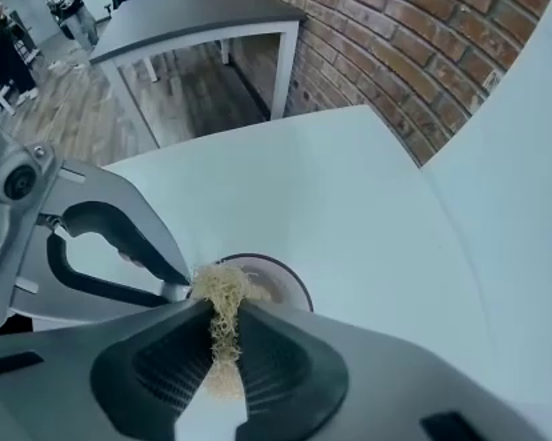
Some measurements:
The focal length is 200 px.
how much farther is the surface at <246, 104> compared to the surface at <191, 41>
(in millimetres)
Depth difference is 804 mm.
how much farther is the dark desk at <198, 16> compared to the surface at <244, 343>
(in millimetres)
Depth difference is 372 mm.
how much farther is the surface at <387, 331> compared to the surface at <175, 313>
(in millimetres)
Depth difference is 128 mm.
